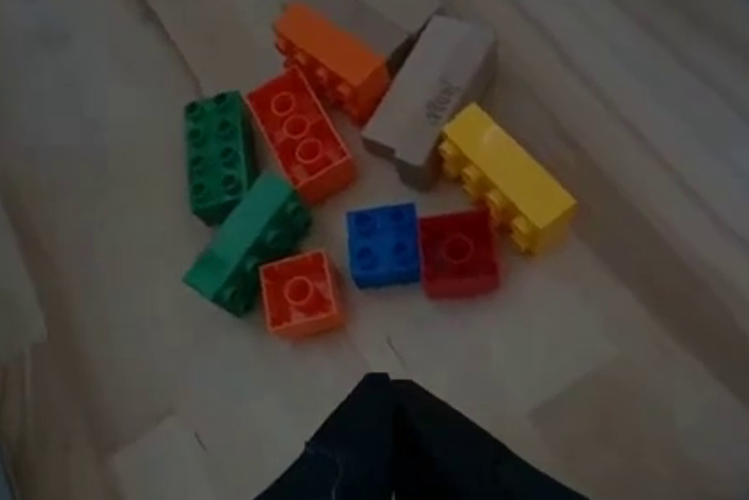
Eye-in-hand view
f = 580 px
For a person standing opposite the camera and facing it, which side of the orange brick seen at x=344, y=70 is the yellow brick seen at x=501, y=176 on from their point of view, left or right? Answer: left
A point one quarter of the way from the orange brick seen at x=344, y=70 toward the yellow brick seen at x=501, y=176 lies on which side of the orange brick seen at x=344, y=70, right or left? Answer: right
